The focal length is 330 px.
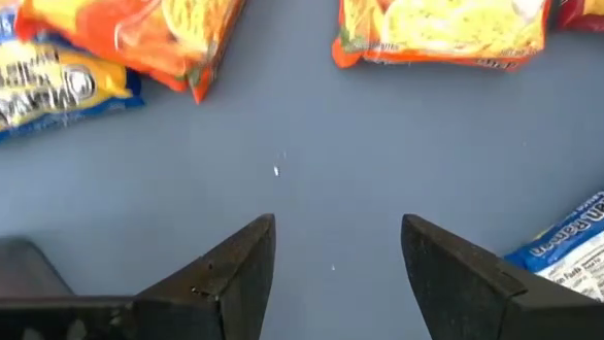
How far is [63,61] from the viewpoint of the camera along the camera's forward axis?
0.694 feet

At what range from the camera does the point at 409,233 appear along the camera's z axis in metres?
0.097

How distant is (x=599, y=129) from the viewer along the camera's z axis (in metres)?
0.223

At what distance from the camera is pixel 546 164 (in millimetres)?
225

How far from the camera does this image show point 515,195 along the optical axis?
0.741 feet

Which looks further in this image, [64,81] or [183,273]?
[64,81]

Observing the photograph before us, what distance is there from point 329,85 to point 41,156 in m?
0.214

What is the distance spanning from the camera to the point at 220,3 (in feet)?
0.686

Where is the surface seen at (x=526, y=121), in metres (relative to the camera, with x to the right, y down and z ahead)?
(0.155, -0.034, 0.225)

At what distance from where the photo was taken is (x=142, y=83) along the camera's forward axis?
23.9cm

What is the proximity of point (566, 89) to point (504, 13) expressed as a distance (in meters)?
0.077

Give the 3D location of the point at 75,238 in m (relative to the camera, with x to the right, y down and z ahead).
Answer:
(-0.164, 0.050, 0.243)

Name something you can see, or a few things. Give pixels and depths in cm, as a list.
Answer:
- orange packets (437, 19): 19.8 cm
- blue-and-white packet (586, 246): 19.8 cm

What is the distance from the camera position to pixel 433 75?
0.751 feet

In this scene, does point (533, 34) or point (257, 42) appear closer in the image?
point (533, 34)

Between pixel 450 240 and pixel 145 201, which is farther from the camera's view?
pixel 145 201

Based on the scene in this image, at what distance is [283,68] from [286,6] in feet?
0.144

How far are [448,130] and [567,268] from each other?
111 mm
